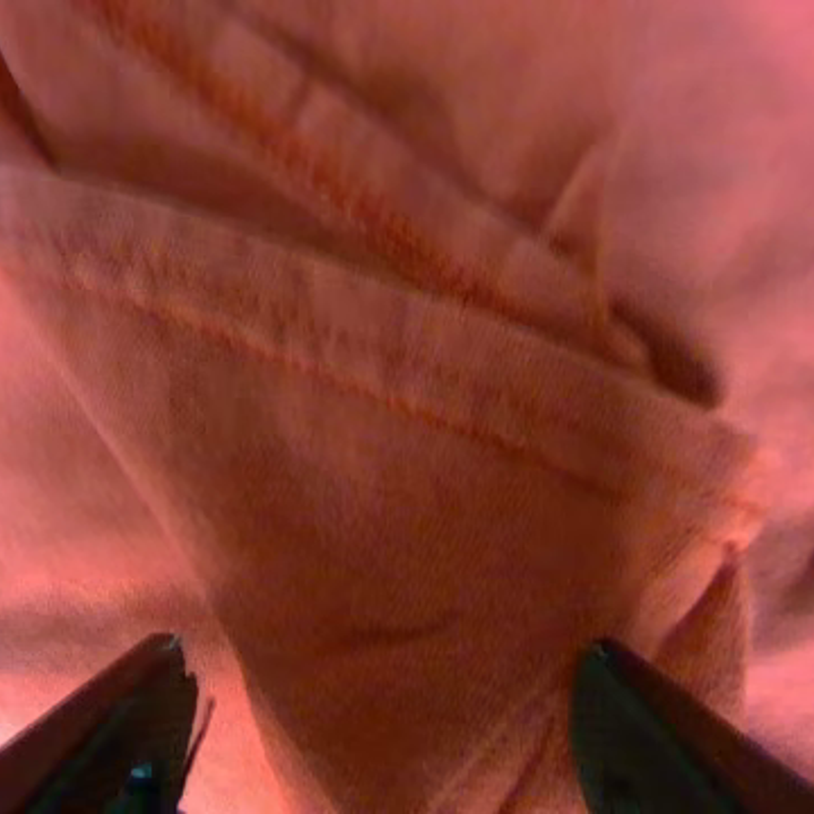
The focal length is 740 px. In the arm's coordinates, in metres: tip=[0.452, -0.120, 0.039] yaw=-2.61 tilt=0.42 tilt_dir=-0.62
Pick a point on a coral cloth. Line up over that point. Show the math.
Coral cloth: pixel (319, 335)
Spot straight below the gripper: (409, 609)
Error right in the picture ≈ -0.016 m
Error up in the picture ≈ 0.045 m
Picture right, in the arm's axes = (cos(yaw), sin(yaw)) = (cos(-2.61), sin(-2.61)) = (-0.862, -0.507)
Picture up, in the arm's axes = (-sin(yaw), cos(yaw)) = (0.507, -0.862)
Move = error right × picture right + error up × picture up = -0.016 × (-0.862, -0.507) + 0.045 × (0.507, -0.862) = (0.037, -0.031) m
New position = tip + move = (0.452, -0.120) + (0.037, -0.031) = (0.489, -0.151) m
Distance to move = √(0.037² + (-0.031)²) = 0.048 m
Lined up already (within 0.02 m)? 0.048 ≥ 0.02, so no
